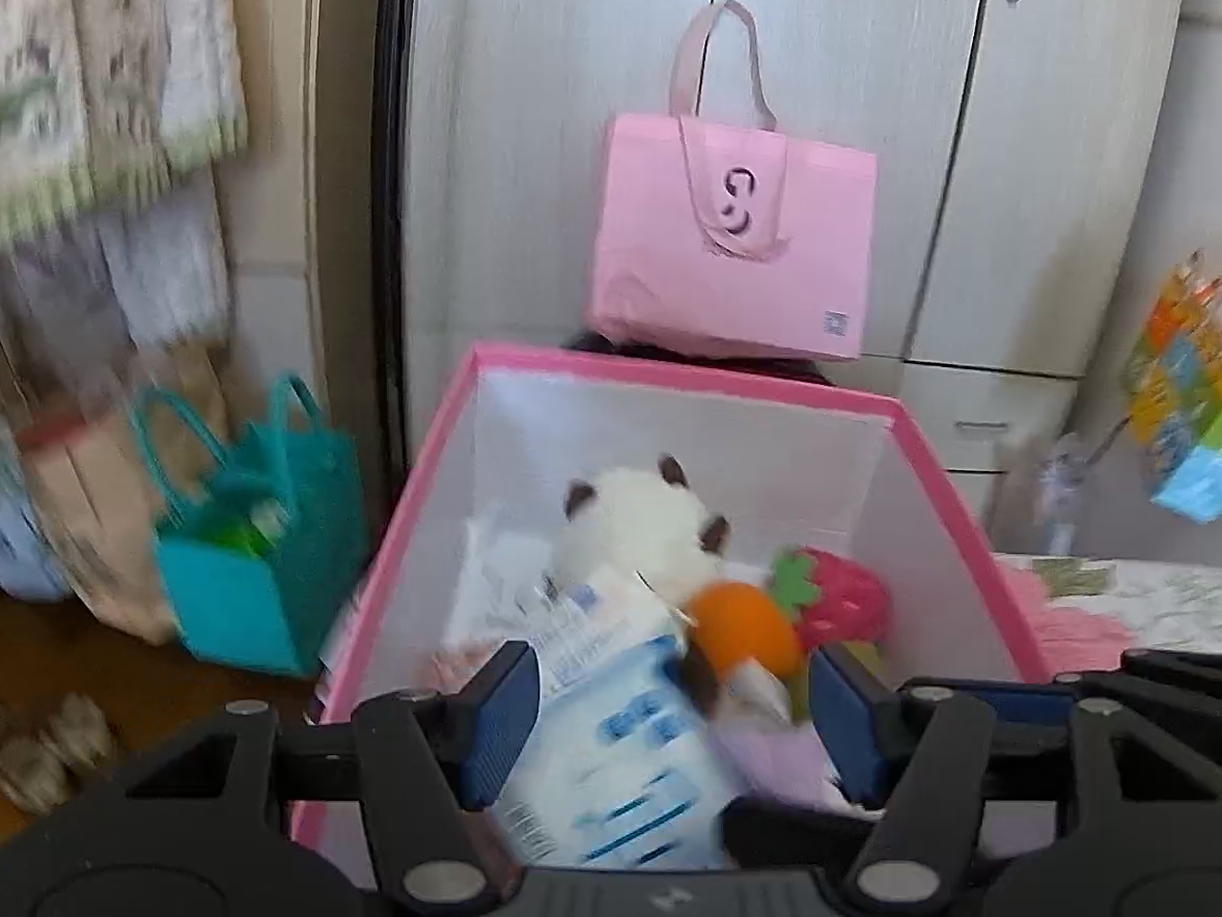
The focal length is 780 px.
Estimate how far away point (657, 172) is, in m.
0.821
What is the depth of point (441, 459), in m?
0.280
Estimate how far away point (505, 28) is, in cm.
77.9
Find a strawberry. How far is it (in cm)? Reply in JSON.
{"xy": [833, 598], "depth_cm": 33.1}
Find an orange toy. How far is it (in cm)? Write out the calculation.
Pixel: (741, 626)
Edges: (709, 586), (773, 676)
Apparent span = √((773 - 709)² + (676 - 586)²) = 110 px
Actual span ≈ 4.3 cm
Depth = focal length × actual span / apparent span = 780 × 4.3 / 110 = 30.5 cm
